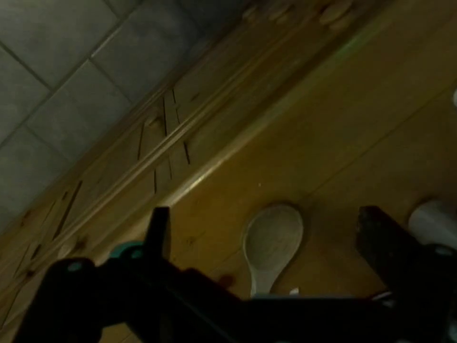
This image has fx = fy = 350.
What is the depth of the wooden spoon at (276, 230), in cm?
33.7
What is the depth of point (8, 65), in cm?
98.4
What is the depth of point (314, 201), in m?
0.318
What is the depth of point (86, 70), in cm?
99.9
